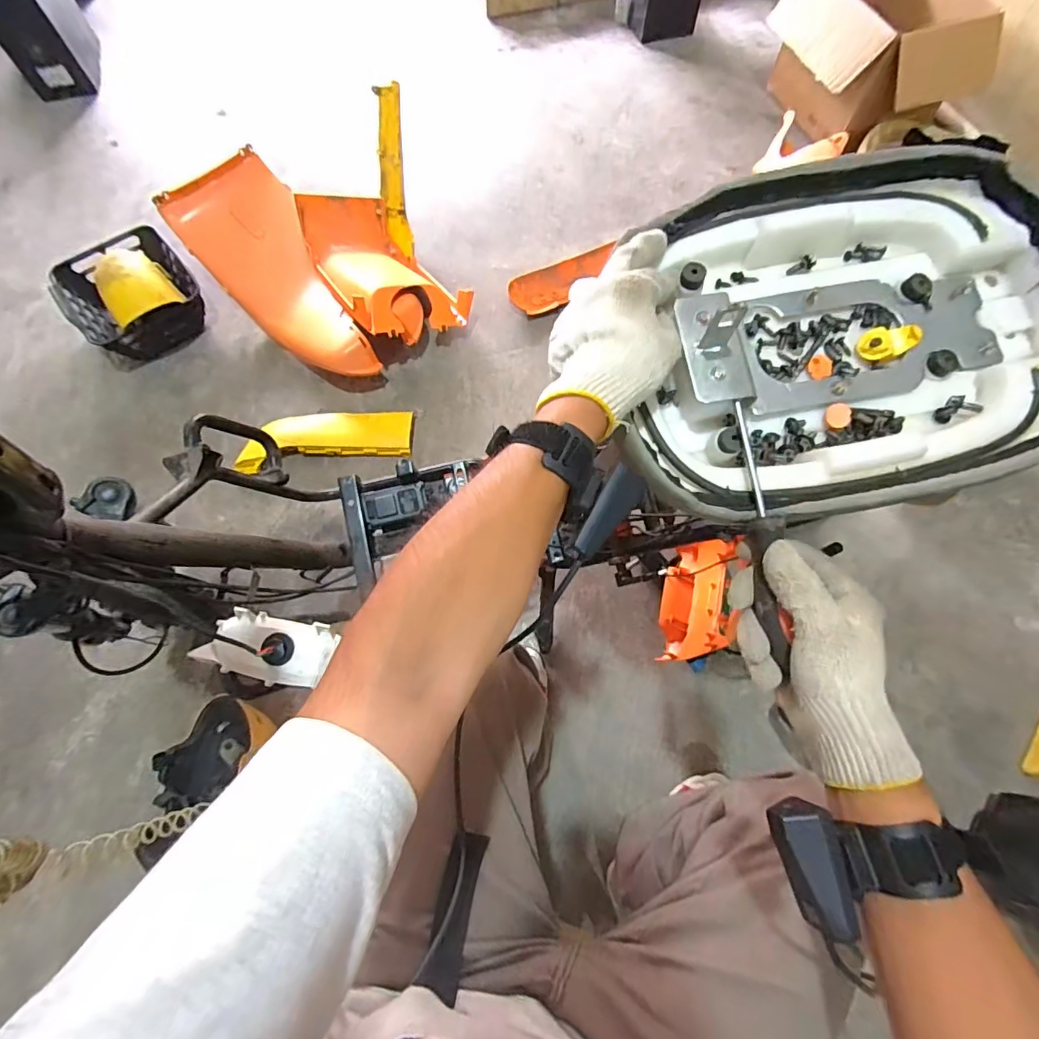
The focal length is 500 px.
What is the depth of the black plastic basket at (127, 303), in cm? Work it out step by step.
Edges: (66, 319), (181, 259)
Physical size: about 32.1 cm
Size in the image = sqrt((181 - 66)^2 + (319 - 259)^2) = 130 px
Distance from the camera = focal length * physical size / size in the image = 500 * 32.1 / 130 = 123.5 cm
